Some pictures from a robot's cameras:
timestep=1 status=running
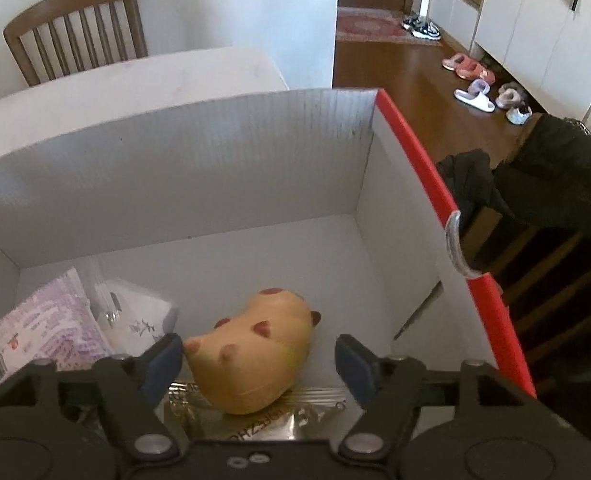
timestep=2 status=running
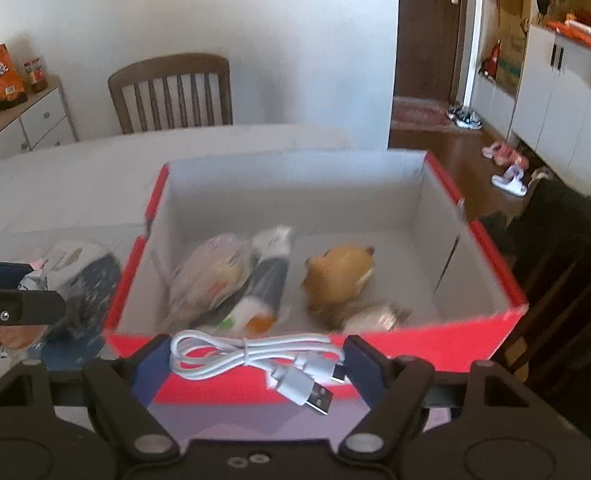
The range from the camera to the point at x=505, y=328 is 215 mm.
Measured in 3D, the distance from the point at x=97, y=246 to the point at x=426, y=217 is 403 mm.
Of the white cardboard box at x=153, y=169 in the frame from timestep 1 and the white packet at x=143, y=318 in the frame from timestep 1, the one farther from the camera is the white cardboard box.
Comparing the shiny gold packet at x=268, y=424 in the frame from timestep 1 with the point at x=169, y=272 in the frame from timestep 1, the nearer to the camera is the shiny gold packet at x=268, y=424 in the frame from timestep 1.
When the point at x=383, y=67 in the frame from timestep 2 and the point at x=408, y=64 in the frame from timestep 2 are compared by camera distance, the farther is the point at x=408, y=64 in the frame from timestep 2.
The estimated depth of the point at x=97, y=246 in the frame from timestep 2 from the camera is 413 mm.
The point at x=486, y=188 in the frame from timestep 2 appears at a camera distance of 1892 mm.
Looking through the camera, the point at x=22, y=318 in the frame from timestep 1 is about 106 mm away.
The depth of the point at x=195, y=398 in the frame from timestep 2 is 257 mm.
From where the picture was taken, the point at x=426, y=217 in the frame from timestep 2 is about 374 mm away.
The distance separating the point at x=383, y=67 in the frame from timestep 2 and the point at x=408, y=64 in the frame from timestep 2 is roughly 1754 mm.
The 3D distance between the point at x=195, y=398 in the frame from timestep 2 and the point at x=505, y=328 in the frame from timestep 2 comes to 241 mm.
